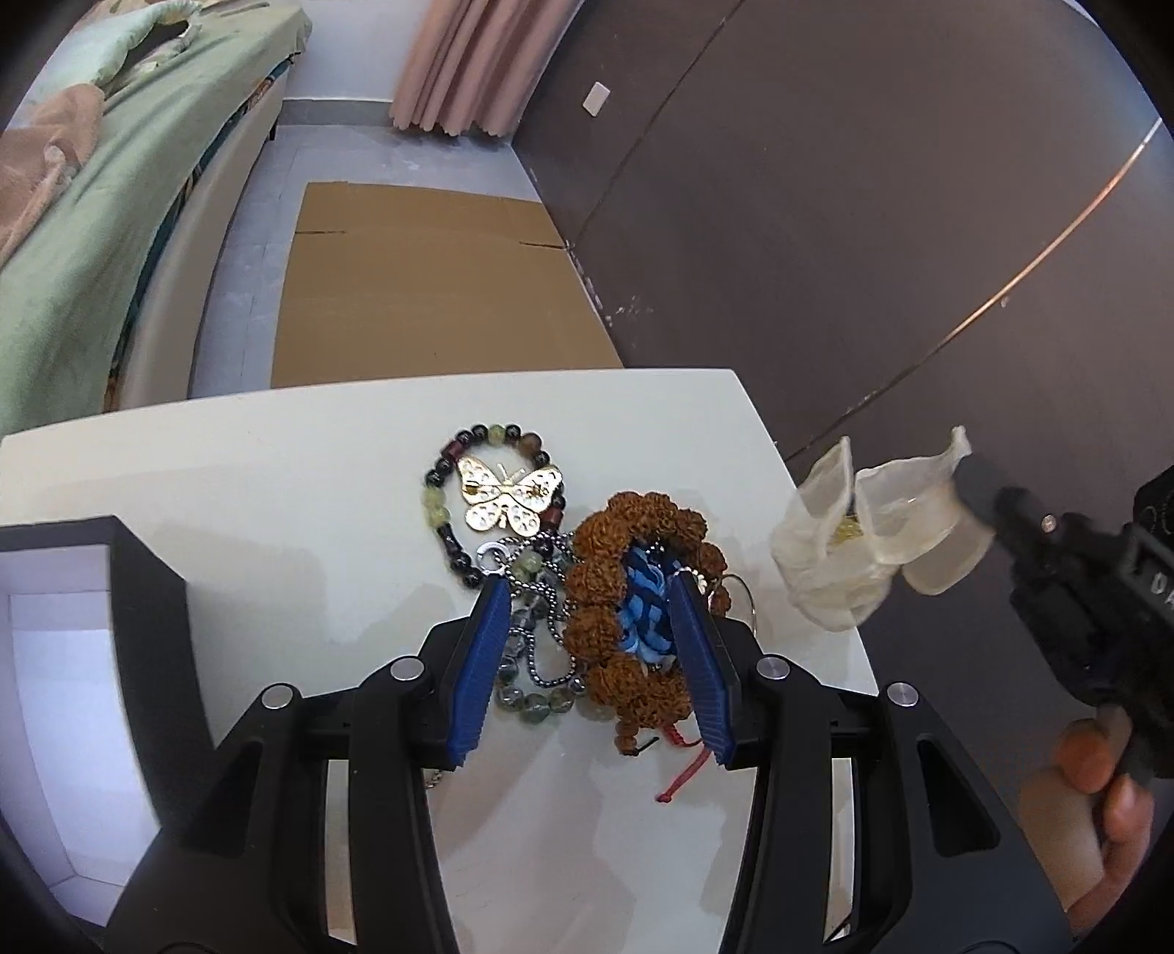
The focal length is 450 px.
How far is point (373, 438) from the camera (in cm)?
16.8
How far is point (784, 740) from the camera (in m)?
0.052
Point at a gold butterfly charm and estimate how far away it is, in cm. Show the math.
Pixel: (495, 501)
Edges: (462, 492), (550, 503)
Span in the image = √((550 − 462)² + (503 − 492)²) = 89 px
True span ≈ 3.6 cm
Depth = focal length × true span / span in the image = 450 × 3.6 / 89 = 18.2 cm
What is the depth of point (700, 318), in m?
0.775
